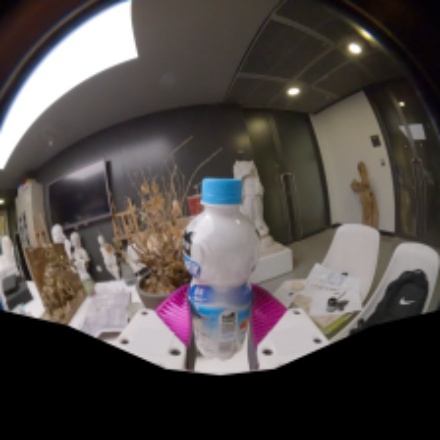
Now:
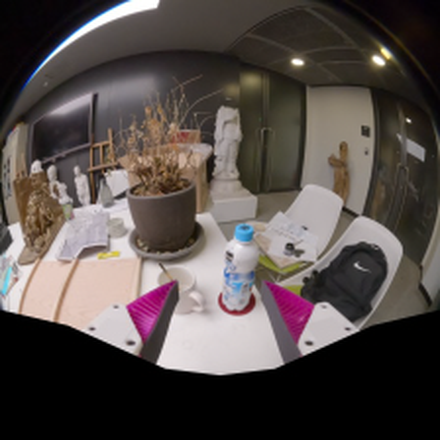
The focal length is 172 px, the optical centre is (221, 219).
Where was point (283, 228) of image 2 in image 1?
[323, 281]
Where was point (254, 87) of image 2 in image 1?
[262, 132]
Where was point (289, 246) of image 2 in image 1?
[332, 301]
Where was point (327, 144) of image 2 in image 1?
[345, 171]
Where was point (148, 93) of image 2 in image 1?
[160, 158]
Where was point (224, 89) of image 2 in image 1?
[234, 142]
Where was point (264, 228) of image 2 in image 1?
[302, 286]
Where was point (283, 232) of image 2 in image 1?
[324, 285]
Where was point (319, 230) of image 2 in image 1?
[360, 272]
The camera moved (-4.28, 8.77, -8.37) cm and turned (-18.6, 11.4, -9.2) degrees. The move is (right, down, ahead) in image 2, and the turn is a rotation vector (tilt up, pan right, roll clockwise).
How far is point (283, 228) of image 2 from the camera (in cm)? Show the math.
Same point in image 1: (323, 281)
Lens distortion: too large to triangulate
Depth ≈ 120.7 cm
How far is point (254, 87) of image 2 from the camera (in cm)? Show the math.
Same point in image 1: (262, 132)
Lens distortion: too large to triangulate
Depth ≈ 244.1 cm
